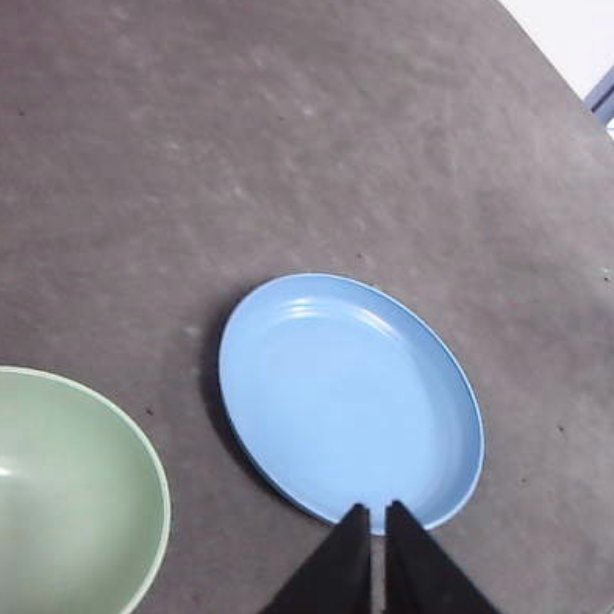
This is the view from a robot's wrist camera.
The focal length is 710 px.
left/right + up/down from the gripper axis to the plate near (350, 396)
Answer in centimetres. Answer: left by 2.1 centimetres, down by 13.0 centimetres
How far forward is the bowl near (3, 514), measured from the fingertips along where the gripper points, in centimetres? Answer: roughly 19.4 centimetres
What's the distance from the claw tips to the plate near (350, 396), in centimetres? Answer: roughly 37.3 centimetres
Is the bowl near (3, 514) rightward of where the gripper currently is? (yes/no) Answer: no
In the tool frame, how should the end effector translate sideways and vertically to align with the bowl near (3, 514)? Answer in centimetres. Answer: left by 18.4 centimetres, down by 12.5 centimetres
